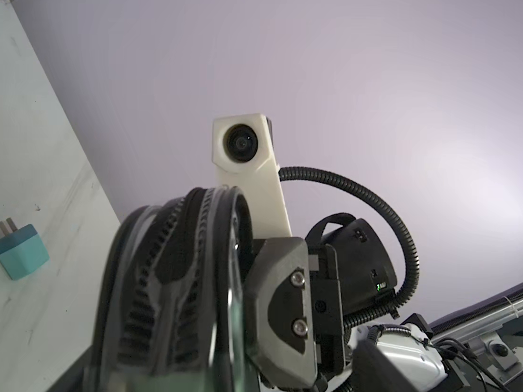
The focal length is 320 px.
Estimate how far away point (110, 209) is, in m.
0.623
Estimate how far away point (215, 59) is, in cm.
66.2
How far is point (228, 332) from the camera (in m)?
0.068
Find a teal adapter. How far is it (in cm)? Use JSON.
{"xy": [19, 249], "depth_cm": 34.7}
